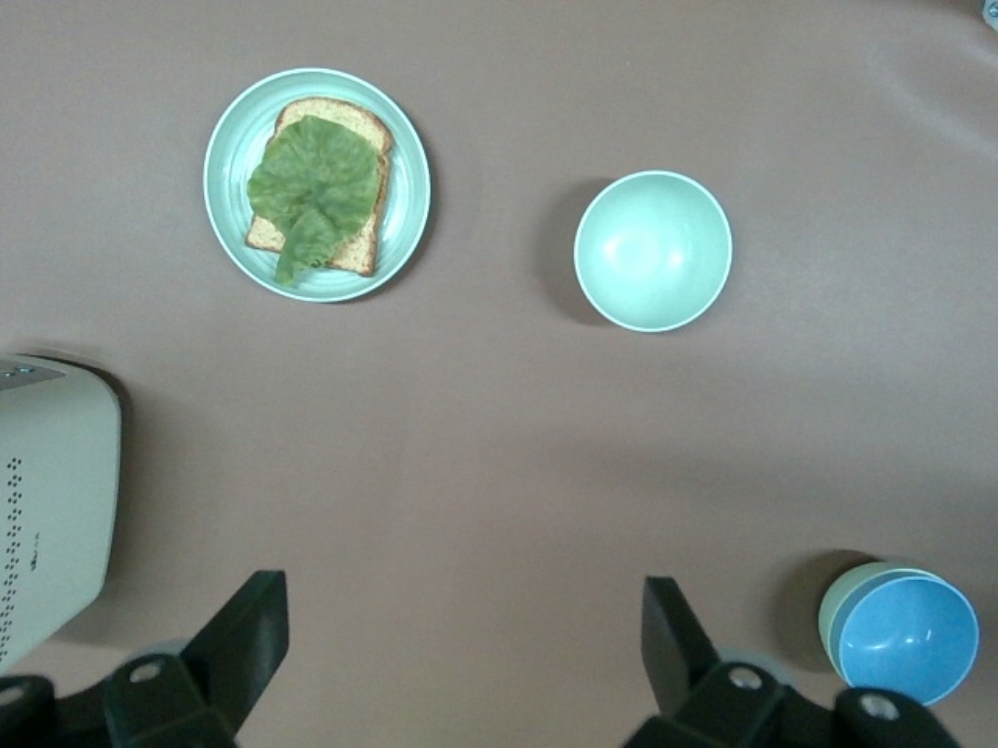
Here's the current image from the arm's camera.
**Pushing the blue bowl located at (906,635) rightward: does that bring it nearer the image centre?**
No.

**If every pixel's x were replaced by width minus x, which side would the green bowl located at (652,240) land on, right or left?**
Left.

